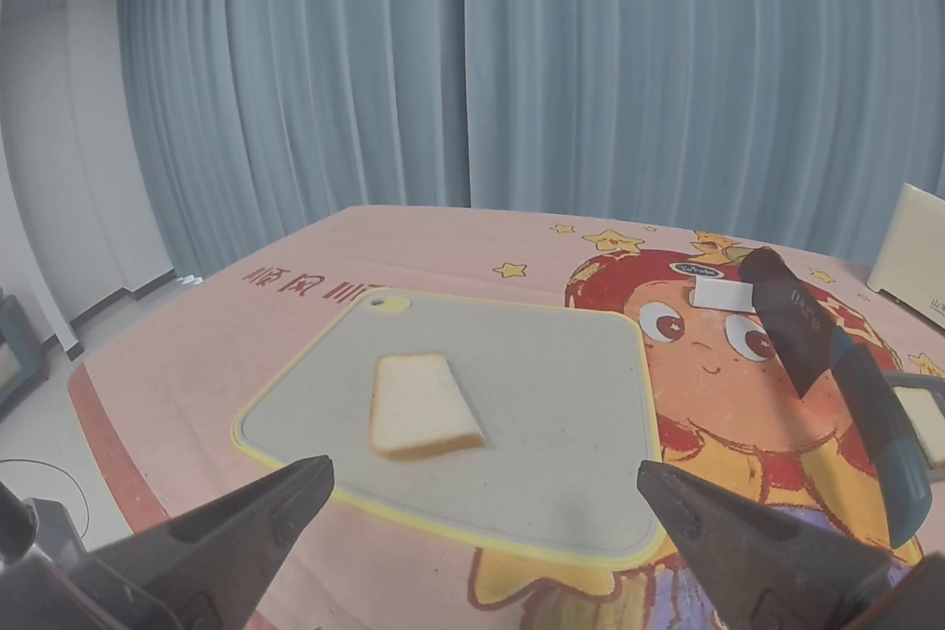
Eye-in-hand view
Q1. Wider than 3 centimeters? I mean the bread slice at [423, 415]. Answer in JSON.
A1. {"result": true}

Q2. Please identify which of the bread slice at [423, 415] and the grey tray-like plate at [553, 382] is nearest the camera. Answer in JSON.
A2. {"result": "bread slice"}

